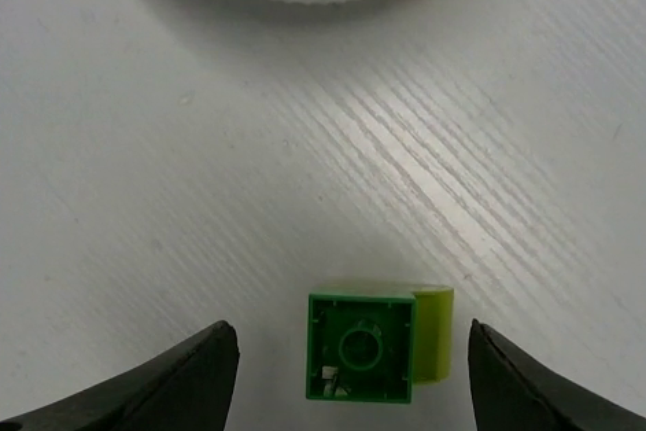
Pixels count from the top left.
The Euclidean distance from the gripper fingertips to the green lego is 1.2 centimeters.
